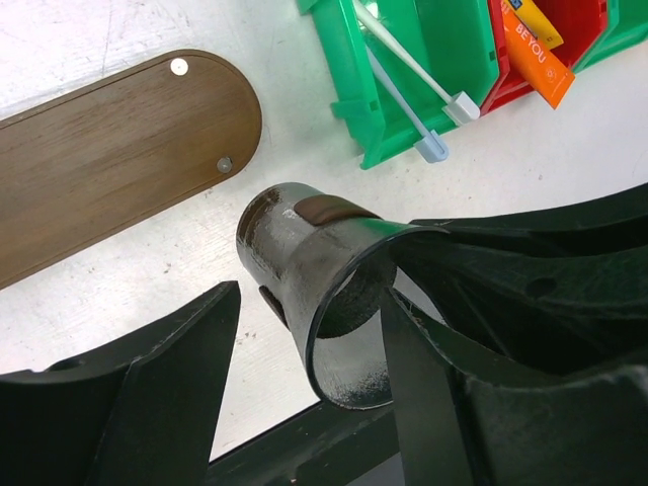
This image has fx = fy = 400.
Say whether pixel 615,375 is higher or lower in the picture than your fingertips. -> lower
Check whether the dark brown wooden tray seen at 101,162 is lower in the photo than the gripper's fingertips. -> no
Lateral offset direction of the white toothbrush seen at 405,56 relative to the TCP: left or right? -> right
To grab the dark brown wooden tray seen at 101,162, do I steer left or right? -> left
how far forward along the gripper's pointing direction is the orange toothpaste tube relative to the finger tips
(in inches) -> 11.0 inches
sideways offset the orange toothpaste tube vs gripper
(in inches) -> 7.8 inches to the right
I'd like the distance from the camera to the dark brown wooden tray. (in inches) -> 11.4 inches
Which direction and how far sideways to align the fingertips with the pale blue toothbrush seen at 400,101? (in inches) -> 2.7 inches to the right
